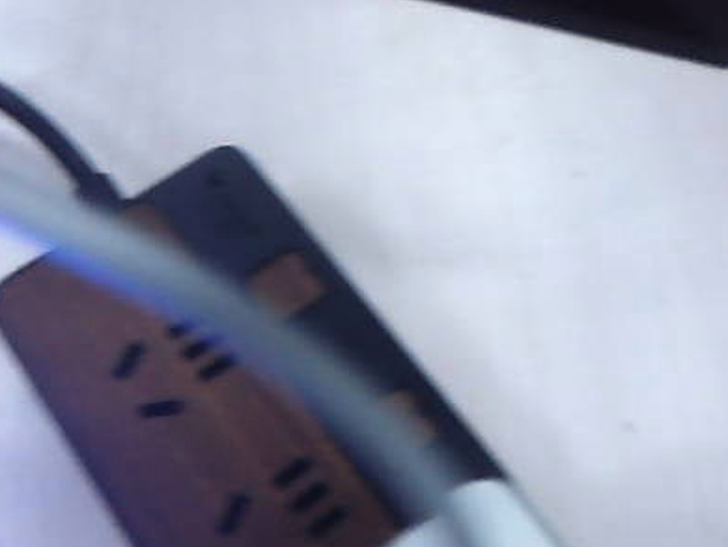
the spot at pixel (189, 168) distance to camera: 0.21 meters
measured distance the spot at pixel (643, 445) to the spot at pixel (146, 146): 0.16 meters
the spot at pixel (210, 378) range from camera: 0.19 meters
